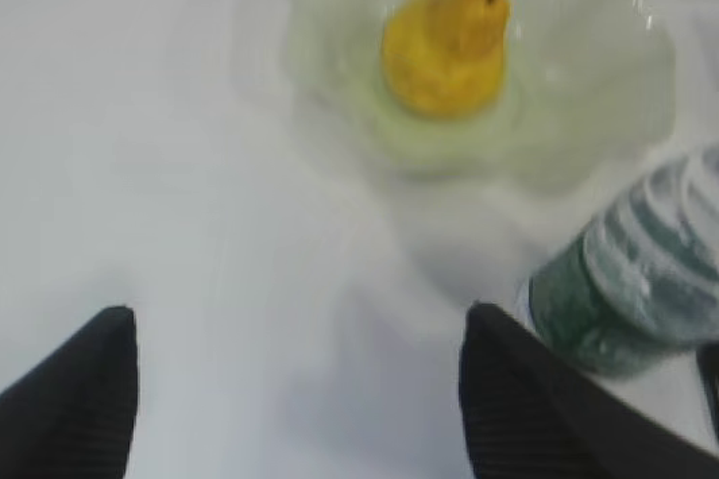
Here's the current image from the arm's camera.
<question>how much do i slide the jaws over and up or down so they're lined up on the pear @ (445, 50)</question>
<answer>right by 0.078 meters, then up by 0.011 meters</answer>
<question>My fingers vs the plate @ (611, 53): how far apart, left to right?</question>
<answer>right by 0.183 meters</answer>
<question>In the camera on the hand, the plate @ (611, 53) is how much up or down from the gripper center line?</question>
<answer>up by 0.001 meters</answer>
<question>So how far away from us is the plate @ (611, 53) in this picture?</question>
<answer>0.387 meters</answer>
